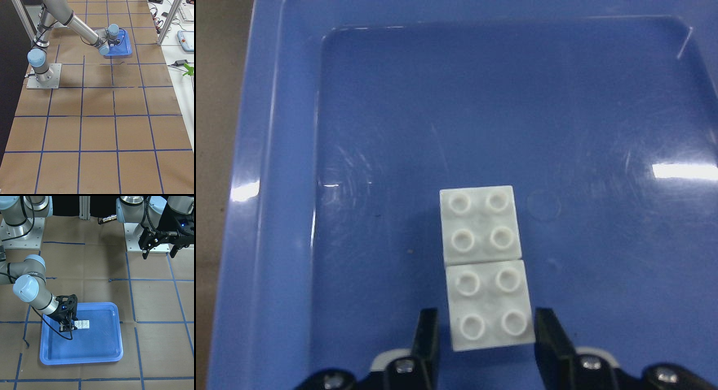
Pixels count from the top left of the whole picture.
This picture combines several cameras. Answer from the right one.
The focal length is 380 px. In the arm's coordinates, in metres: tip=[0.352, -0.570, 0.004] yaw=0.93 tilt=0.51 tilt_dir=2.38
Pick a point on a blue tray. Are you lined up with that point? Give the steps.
Blue tray: at (278, 203)
Where the gripper would land: (486, 330)
Error right in the picture ≈ -0.088 m
Error up in the picture ≈ 0.051 m
Picture right, in the arm's axes = (cos(yaw), sin(yaw)) = (cos(0.93), sin(0.93)) = (0.598, 0.802)
Picture up, in the arm's axes = (-sin(yaw), cos(yaw)) = (-0.802, 0.598)
Move = error right × picture right + error up × picture up = -0.088 × (0.598, 0.802) + 0.051 × (-0.802, 0.598) = (-0.094, -0.040) m
New position = tip + move = (0.352, -0.570) + (-0.094, -0.040) = (0.258, -0.610) m
Distance to move = √((-0.094)² + (-0.040)²) = 0.102 m
Lined up (within 0.02 m)? 0.102 ≥ 0.02, so no
